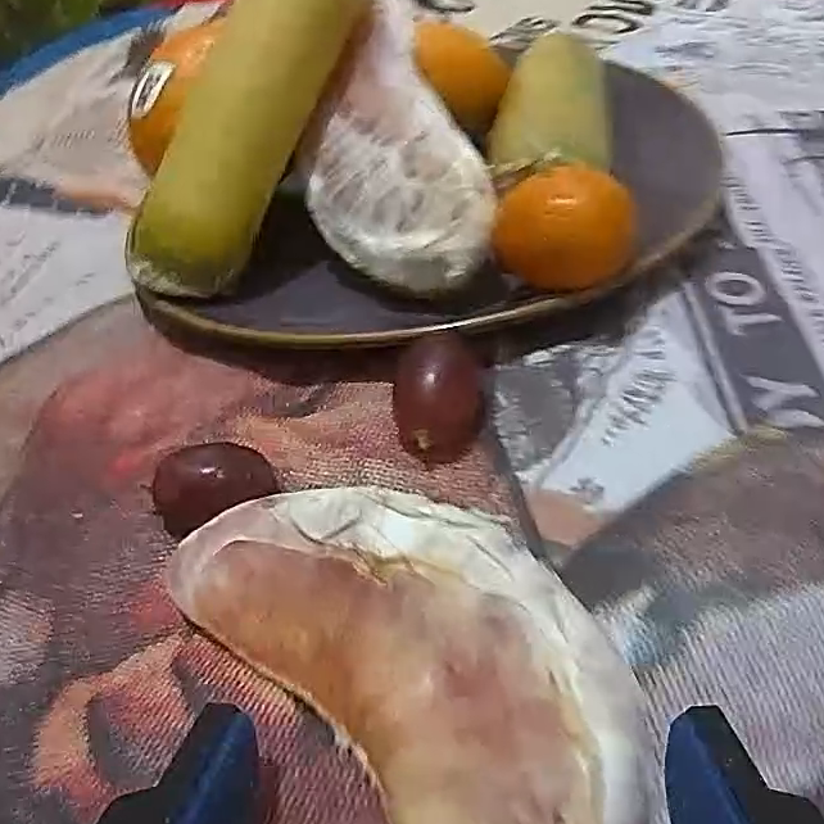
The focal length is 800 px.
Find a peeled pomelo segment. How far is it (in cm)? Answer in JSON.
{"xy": [490, 711], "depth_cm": 11.4}
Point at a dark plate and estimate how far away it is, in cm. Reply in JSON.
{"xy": [298, 294], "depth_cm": 21.8}
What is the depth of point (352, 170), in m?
0.20
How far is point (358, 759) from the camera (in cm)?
12.5
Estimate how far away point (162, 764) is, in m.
0.13
